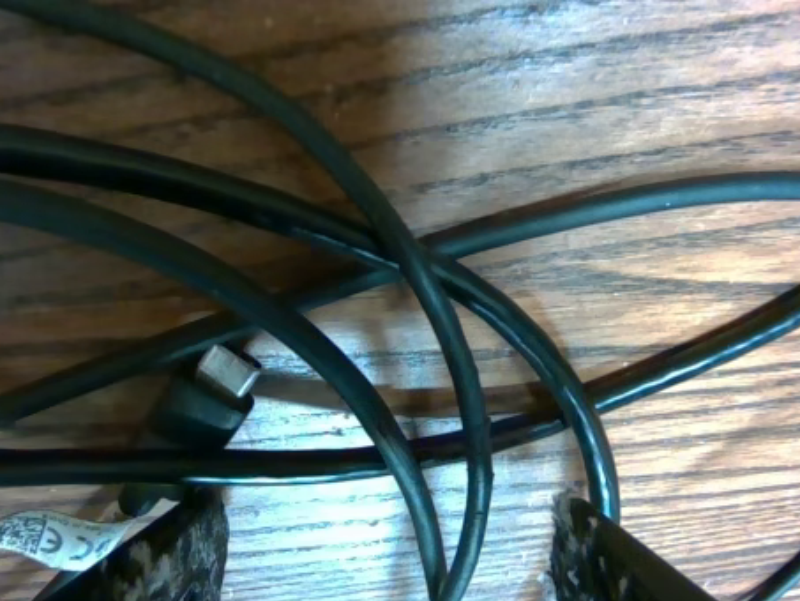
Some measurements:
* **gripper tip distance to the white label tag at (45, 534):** 5.2 cm
